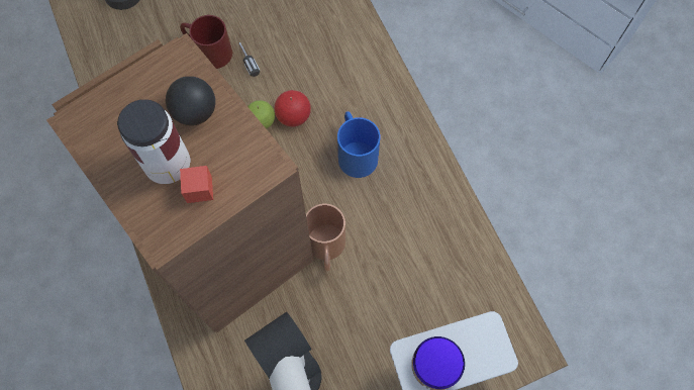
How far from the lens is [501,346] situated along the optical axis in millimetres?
1146

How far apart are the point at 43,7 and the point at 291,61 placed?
139.1 centimetres

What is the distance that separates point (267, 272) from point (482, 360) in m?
0.398

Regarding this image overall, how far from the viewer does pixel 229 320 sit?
1.284 metres

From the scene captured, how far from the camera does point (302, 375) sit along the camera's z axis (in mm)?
971

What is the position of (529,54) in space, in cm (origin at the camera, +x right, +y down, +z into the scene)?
(63.6, -49.0, 238.4)

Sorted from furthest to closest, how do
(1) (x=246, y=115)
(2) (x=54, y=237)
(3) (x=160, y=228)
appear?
(2) (x=54, y=237) → (1) (x=246, y=115) → (3) (x=160, y=228)

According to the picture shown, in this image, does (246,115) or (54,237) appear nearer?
(246,115)

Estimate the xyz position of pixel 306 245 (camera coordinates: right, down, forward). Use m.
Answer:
(-0.073, 0.090, 1.230)

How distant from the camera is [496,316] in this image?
45.85 inches

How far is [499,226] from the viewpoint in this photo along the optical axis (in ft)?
7.043

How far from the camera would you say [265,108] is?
1408 mm

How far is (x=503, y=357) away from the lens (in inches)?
44.84

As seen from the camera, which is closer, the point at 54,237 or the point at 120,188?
the point at 120,188

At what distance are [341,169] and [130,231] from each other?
1.922 feet

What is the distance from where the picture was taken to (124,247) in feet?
6.973

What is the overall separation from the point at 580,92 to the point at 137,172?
178.8cm
